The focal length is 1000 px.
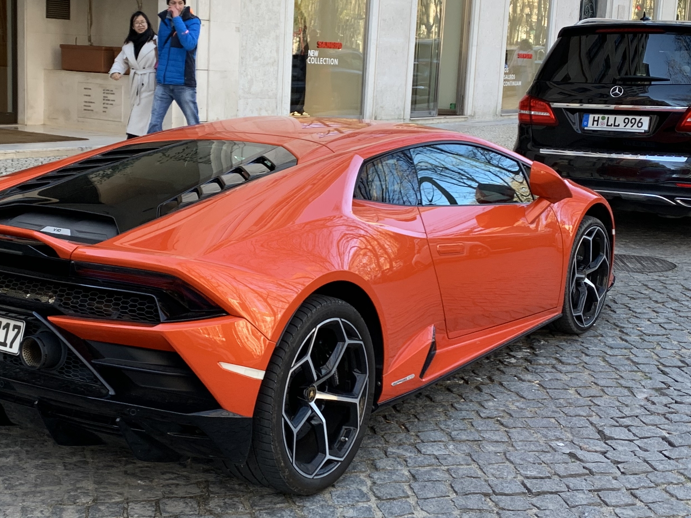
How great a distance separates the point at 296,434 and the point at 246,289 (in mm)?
602

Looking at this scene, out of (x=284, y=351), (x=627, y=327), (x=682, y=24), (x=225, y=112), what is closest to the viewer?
(x=284, y=351)

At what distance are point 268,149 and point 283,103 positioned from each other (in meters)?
11.4

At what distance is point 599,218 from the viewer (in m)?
5.92

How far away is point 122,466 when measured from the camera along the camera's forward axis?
12.3ft

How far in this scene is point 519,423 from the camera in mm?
4435

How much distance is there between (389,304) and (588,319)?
244cm

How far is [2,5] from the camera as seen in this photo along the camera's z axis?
580 inches

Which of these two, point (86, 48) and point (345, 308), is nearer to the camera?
point (345, 308)

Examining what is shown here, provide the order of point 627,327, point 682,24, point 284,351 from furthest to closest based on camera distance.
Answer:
point 682,24 > point 627,327 > point 284,351

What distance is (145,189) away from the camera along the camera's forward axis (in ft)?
12.5

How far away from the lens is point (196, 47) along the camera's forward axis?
11379mm

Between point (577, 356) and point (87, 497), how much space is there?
2945mm

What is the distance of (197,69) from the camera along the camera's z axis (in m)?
13.6

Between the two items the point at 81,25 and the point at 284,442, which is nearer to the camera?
the point at 284,442

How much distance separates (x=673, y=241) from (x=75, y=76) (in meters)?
9.44

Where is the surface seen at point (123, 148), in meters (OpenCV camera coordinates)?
(-1.03, -0.51, 4.54)

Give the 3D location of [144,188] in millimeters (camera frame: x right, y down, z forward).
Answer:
(-785, -273, 3836)

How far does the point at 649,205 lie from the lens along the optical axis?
8185 mm

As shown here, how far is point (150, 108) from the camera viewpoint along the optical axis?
444 inches

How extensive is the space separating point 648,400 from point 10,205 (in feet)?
9.96

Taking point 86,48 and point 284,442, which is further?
point 86,48

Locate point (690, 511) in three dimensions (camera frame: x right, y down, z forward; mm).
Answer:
(1215, 890, 3641)
